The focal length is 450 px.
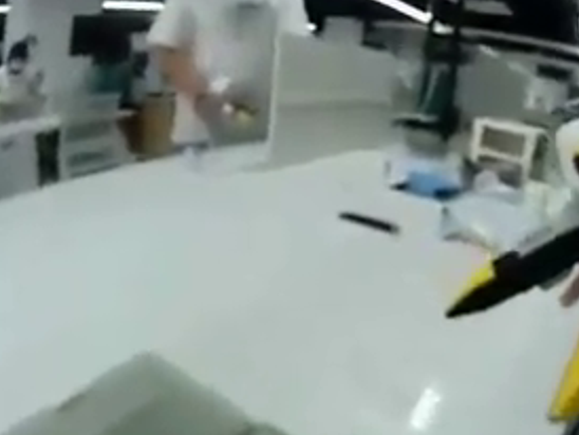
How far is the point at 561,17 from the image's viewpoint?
13.845 feet

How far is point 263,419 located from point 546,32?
576.6 cm

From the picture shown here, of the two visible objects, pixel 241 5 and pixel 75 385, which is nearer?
pixel 75 385

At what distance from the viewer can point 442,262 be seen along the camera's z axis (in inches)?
25.42

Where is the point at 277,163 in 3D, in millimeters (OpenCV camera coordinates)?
(-34, -148, 1232)

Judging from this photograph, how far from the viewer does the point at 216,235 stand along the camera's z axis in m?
0.719

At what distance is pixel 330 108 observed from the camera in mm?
1363

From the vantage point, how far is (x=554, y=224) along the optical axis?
28.2 cm

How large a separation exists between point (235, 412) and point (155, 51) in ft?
4.697

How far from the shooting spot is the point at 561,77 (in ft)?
14.897

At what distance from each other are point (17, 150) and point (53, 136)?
271 mm

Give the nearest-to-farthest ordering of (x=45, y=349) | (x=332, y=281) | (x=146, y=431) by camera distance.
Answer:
(x=146, y=431), (x=45, y=349), (x=332, y=281)

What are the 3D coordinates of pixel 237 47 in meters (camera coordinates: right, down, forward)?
(-0.193, -0.586, 1.468)

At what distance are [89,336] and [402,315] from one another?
349 mm

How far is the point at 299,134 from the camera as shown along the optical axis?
1274mm

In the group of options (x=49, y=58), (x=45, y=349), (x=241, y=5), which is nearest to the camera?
(x=45, y=349)

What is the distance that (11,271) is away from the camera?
58.2 centimetres

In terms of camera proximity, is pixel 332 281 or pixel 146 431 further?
pixel 332 281

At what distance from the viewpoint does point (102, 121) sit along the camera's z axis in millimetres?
2922

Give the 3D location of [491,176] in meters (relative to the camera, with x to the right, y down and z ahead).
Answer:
(0.527, -0.125, 1.112)

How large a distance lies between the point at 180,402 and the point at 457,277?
43.6 centimetres

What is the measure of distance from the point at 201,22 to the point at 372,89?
2.114 feet
